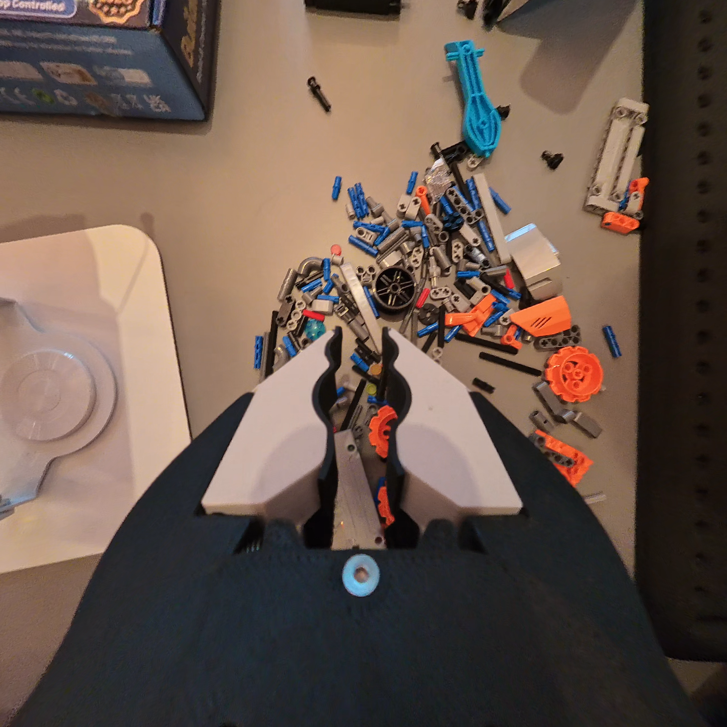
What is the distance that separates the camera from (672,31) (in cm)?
22.8

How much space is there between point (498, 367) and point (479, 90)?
0.203 meters

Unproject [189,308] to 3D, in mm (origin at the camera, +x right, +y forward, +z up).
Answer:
(-128, 223, 40)

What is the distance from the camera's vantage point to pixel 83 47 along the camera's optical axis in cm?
18.0

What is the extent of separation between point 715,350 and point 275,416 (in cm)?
29.8

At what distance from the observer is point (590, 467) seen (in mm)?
226

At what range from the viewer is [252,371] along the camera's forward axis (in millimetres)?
223

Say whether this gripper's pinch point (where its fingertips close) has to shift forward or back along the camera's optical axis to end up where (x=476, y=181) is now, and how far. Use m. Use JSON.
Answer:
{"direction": "forward", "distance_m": 0.074}

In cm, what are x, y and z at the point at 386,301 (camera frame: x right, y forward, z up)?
(1.6, 21.9, 4.4)

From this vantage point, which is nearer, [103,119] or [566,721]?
[566,721]

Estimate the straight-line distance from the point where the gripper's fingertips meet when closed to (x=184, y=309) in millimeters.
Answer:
151

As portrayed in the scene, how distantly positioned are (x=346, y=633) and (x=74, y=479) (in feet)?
0.865

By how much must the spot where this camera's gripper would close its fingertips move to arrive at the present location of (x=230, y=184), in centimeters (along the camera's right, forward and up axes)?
(-10.0, 7.7, 11.9)

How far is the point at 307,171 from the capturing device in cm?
23.1

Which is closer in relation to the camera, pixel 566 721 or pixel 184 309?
pixel 566 721

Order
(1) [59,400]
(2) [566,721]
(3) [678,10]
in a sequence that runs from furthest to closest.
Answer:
(3) [678,10], (1) [59,400], (2) [566,721]

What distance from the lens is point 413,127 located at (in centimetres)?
23.5

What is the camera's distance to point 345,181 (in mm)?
231

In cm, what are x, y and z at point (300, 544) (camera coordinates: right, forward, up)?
(-1.2, 5.7, -3.4)

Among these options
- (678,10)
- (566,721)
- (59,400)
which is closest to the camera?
(566,721)

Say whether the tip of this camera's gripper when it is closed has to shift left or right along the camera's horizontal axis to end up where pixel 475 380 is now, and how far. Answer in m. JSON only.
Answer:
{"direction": "right", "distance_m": 0.082}

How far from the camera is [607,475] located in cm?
22.6

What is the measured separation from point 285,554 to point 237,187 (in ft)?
0.836

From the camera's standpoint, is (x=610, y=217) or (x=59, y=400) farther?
(x=610, y=217)

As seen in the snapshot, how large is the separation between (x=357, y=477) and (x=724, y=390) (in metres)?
0.259

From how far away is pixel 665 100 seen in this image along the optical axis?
22.7 cm

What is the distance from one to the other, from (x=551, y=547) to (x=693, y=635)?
0.276 metres
